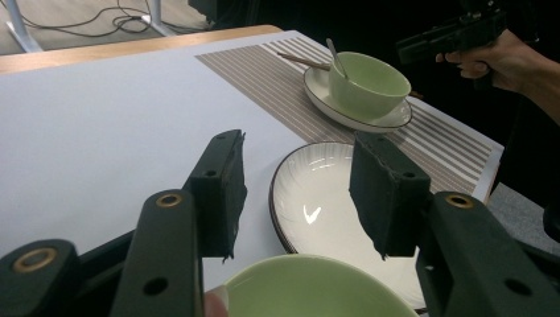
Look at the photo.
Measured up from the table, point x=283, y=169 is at 0.04m.
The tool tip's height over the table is 0.15m.
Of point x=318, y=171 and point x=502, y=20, point x=502, y=20 is higher.
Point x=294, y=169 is 0.03m above the table.
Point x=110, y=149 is 0.00m above the table.
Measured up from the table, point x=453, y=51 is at 0.13m.
